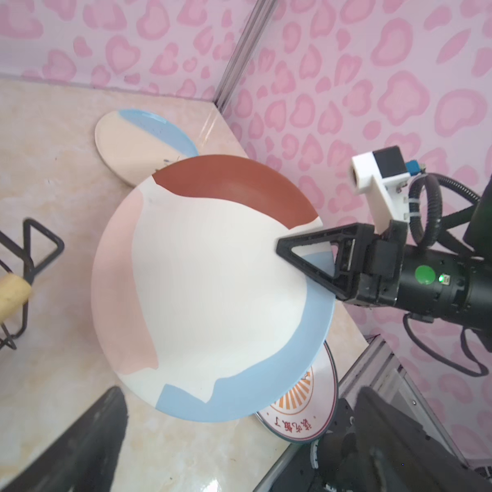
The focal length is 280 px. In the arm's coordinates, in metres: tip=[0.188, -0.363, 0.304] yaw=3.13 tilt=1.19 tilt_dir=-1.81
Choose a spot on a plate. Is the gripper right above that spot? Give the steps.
Plate: at (211, 318)
Spot straight below the gripper: (97, 454)
Gap right in the picture ~ 0.055 m
Gap up in the picture ~ 0.097 m
Picture right, in the arm's axes = (cos(yaw), sin(yaw)) = (cos(3.13), sin(3.13)) = (-1.000, 0.012)
Picture up, in the arm's axes = (-sin(yaw), cos(yaw)) = (-0.012, -1.000)
Move = gap right * picture right + gap up * picture up = 0.055 * (-1.000, 0.012) + 0.097 * (-0.012, -1.000) = (-0.056, -0.096) m
Goal = tip + move = (0.188, -0.363) + (-0.056, -0.096) = (0.132, -0.459) m
Distance to move = sqrt((-0.056)**2 + (-0.096)**2) = 0.111 m
Lined up (within 0.02 m)? 0.111 >= 0.02, so no
